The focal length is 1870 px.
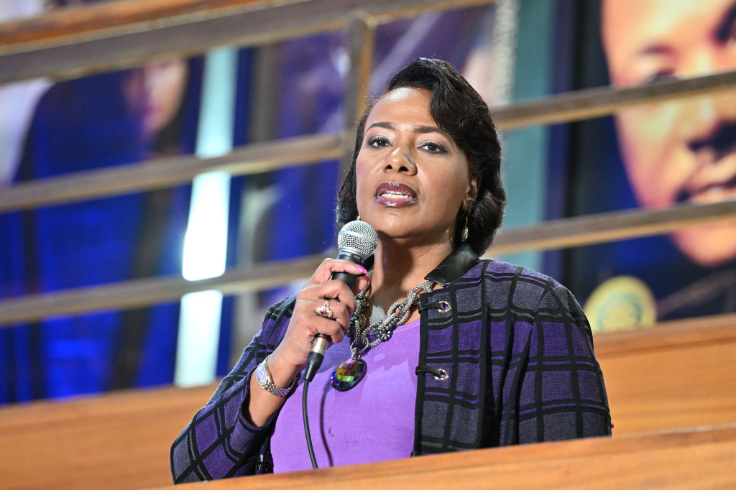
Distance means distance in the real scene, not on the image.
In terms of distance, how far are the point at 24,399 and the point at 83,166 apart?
1311 millimetres

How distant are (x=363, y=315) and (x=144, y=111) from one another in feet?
22.1

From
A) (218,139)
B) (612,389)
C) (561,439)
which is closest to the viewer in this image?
(561,439)

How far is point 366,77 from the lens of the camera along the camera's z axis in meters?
5.56

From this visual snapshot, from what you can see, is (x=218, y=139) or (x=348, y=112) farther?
(x=218, y=139)

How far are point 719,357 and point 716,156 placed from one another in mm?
3827

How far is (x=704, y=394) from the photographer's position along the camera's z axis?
4043mm

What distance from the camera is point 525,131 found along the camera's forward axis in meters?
8.25

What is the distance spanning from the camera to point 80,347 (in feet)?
32.1

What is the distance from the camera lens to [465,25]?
8.80 meters

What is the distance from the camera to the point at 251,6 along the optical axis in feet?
19.7

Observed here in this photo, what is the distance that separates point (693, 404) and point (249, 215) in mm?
5541

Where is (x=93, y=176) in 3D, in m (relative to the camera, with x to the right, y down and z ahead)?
(-0.89, -0.22, 6.09)

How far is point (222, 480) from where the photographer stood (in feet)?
7.16

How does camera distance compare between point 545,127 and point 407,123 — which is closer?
point 407,123

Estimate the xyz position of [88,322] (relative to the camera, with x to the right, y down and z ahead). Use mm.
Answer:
(-1472, 410, 9836)

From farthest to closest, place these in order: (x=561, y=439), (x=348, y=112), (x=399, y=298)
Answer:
(x=348, y=112) > (x=399, y=298) > (x=561, y=439)

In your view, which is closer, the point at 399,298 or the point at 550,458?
the point at 550,458

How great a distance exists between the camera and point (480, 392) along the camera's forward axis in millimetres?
2979

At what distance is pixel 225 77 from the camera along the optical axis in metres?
9.81

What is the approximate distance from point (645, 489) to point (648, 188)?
6.23 meters

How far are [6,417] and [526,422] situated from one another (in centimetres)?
226

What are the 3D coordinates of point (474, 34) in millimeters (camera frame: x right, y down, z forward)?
(497, -983, 8719)
